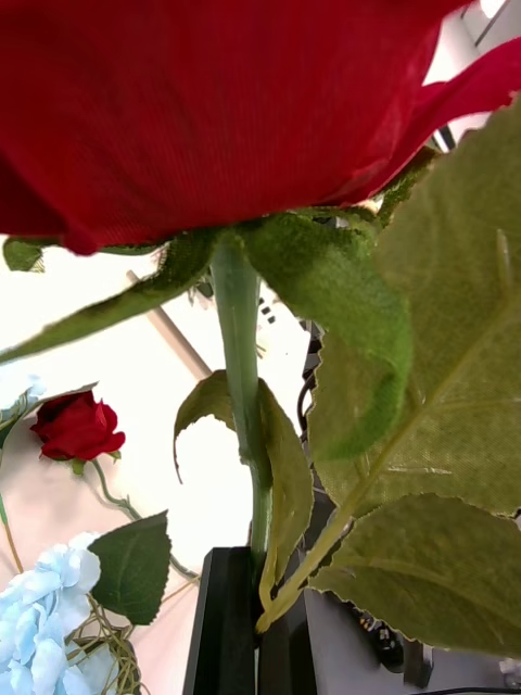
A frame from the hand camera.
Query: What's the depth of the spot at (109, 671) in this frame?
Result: Around 32.5 cm
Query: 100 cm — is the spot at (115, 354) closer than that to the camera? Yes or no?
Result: Yes
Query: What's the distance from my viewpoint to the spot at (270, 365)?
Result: Around 91.7 cm
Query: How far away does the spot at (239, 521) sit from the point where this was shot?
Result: Around 64.1 cm
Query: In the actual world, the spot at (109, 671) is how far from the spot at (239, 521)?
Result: Around 32.8 cm
